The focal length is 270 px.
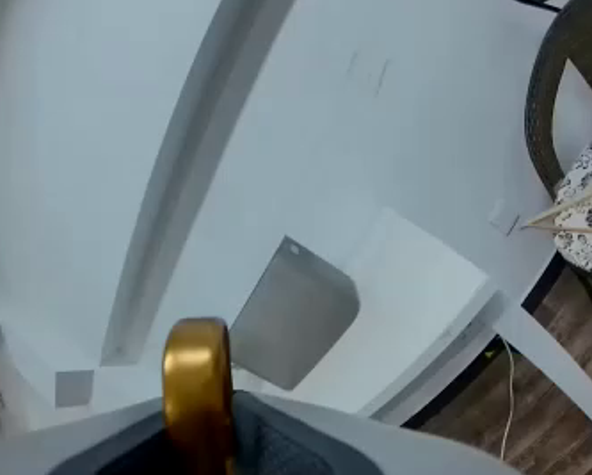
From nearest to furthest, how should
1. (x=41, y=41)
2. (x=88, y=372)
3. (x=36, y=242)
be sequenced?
(x=41, y=41) < (x=36, y=242) < (x=88, y=372)

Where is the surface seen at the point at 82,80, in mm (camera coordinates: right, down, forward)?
(-675, -563, 661)

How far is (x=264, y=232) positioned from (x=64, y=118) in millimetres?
830

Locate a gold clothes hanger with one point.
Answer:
(196, 399)

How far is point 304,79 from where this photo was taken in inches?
31.72

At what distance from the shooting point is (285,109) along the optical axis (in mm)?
823

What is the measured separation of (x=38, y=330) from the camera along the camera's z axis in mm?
910

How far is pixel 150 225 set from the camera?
0.879 meters

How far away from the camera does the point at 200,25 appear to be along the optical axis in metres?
0.653

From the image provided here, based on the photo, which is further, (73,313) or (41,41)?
(73,313)

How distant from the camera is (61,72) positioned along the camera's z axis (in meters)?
0.642

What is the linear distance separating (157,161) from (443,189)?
0.925 metres

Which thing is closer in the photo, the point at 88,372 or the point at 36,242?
the point at 36,242

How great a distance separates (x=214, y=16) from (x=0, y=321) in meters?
1.747

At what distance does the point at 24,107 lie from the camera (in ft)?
2.151

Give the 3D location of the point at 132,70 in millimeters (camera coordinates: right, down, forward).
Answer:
(-470, -542, 668)

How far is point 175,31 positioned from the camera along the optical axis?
65.2cm

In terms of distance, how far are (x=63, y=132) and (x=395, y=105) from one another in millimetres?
1123
